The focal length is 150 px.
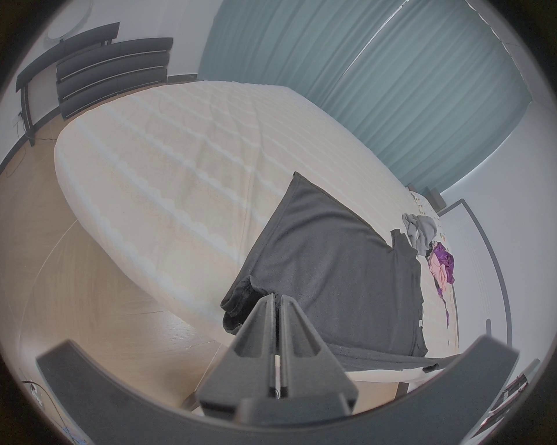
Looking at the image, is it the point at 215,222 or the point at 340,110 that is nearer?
the point at 215,222

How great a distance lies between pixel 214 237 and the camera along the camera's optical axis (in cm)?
18.9

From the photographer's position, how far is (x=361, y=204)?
43.3 cm

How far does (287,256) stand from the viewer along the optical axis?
0.718 ft

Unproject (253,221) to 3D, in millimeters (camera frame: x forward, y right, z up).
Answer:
(230, -36, 1)

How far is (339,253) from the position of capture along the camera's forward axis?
0.887 feet

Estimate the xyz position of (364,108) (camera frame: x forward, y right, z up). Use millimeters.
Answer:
(1100, 842, 1100)

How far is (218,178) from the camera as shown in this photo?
0.236 meters

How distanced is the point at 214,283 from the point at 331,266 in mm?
187

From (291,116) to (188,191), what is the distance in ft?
1.912

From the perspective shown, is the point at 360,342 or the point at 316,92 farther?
the point at 316,92

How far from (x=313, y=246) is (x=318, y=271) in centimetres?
4.3

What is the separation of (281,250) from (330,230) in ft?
0.409

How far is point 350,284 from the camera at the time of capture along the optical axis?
0.790ft

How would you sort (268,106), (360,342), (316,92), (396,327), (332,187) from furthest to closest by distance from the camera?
(316,92), (268,106), (332,187), (396,327), (360,342)

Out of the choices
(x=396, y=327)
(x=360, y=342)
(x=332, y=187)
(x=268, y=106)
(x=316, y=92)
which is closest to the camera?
(x=360, y=342)

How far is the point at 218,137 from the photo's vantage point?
0.285 metres

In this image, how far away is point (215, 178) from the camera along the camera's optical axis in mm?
234

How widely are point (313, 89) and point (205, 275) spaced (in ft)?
5.711

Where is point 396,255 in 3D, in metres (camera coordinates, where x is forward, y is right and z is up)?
(0.377, 0.360, -0.101)

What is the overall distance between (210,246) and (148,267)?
0.259ft

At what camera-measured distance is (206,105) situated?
0.334 metres

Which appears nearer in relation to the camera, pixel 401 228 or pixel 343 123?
pixel 401 228
